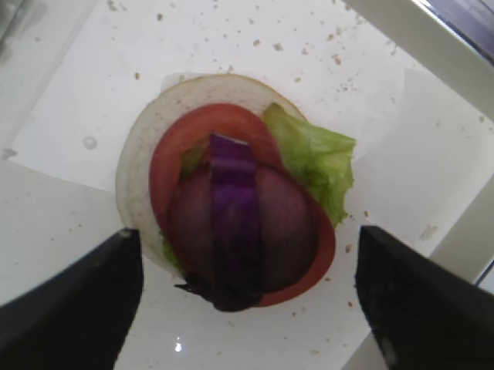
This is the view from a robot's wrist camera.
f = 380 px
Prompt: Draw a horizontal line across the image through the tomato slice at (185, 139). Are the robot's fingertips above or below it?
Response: below

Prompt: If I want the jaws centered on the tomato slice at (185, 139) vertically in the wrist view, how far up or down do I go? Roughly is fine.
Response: up by 26 mm

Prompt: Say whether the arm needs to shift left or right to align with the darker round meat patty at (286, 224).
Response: right

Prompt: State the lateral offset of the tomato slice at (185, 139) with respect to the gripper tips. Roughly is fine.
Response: left by 25 mm

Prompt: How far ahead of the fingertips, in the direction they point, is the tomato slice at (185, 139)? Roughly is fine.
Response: 41 mm

